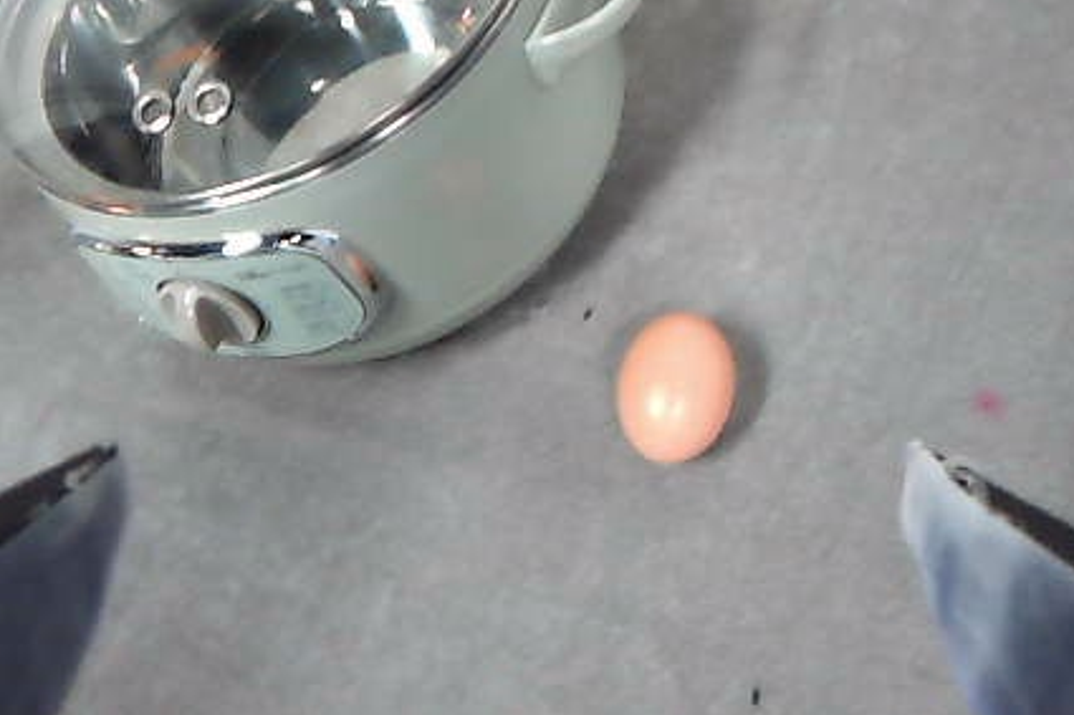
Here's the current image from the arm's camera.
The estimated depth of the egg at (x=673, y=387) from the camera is 40.5 cm.
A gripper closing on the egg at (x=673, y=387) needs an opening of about 4.4 cm.
